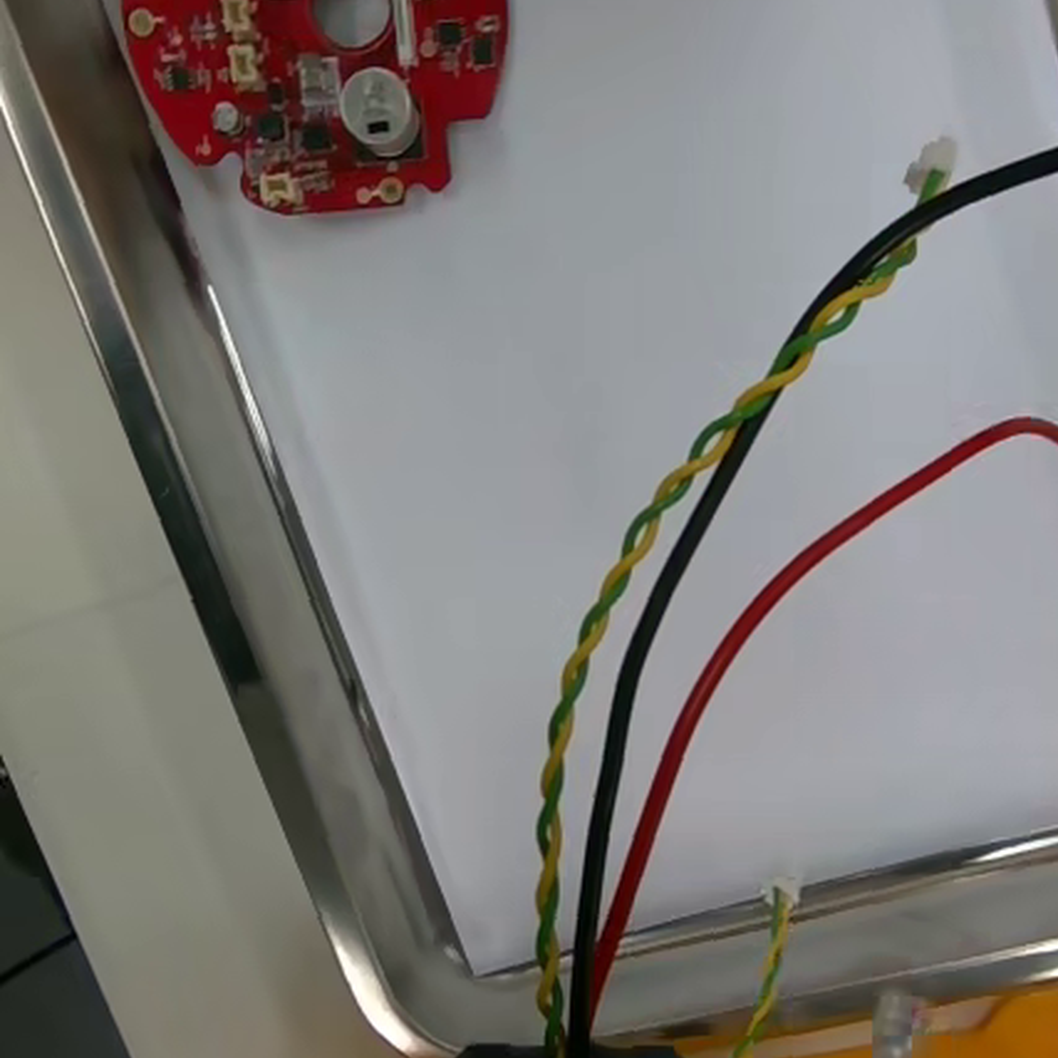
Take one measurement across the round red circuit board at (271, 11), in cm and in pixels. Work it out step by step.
Real size ~ 9.1 cm
Endpoints: (122, 11), (509, 11)
Size in pixels = 509 - 122 = 387 px
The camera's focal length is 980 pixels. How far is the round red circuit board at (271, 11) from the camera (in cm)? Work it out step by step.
Distance from the camera = focal length * real size / size in pixels = 980 * 9.1 / 387 = 23.0 cm
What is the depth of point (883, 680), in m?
0.254
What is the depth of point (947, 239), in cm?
22.9
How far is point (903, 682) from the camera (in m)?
0.253
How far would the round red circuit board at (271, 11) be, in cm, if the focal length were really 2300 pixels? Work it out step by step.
Distance from the camera = focal length * real size / size in pixels = 2300 * 9.1 / 387 = 54.1 cm
